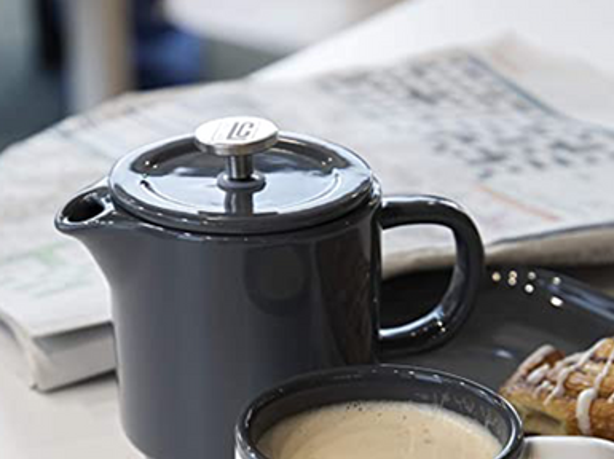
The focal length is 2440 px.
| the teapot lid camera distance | 87.9 cm. |
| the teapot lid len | 9.4 cm. |
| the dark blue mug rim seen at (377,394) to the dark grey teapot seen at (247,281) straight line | 6.3 cm. |
